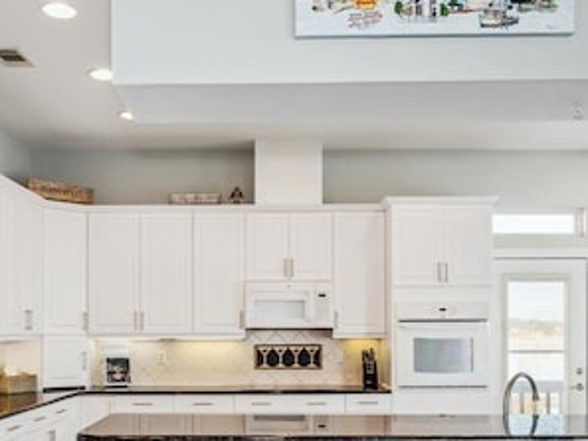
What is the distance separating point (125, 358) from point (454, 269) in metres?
2.70

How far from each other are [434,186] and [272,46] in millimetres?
4383

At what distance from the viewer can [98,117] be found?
5796 mm

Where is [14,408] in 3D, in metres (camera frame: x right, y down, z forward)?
(-1.68, 1.13, 4.69)

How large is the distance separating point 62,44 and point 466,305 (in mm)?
3361

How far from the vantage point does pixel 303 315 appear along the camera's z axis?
20.3 feet

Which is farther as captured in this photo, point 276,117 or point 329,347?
point 329,347

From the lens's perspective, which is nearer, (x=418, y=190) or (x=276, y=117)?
(x=276, y=117)

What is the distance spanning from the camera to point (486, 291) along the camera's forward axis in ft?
19.5

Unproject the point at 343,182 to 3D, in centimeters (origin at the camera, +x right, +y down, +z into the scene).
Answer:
(42, -31, 684)

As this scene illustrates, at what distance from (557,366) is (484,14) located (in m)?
4.80

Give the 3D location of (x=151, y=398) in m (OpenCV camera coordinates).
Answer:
(-1.06, 1.33, 5.84)

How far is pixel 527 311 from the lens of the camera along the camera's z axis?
22.5ft

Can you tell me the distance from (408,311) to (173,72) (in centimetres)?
370

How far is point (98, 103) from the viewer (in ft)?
17.8

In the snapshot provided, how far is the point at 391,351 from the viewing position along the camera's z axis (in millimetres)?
5950

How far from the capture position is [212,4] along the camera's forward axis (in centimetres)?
265

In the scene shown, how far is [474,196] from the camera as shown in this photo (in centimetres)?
656

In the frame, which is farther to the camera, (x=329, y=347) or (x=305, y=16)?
(x=329, y=347)

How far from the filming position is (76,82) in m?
4.98

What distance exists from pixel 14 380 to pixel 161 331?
1162mm
